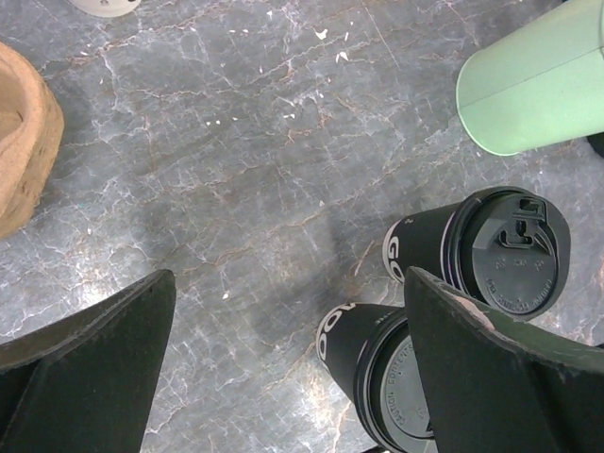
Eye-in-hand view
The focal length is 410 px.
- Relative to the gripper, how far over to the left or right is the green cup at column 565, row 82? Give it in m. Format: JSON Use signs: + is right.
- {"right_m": 0.194}
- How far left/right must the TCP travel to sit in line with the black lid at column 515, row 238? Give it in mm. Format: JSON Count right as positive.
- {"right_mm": 141}
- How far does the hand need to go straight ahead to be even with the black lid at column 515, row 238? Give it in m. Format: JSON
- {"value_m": 0.074}
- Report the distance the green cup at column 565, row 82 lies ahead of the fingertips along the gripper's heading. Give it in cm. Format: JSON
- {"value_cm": 17.6}
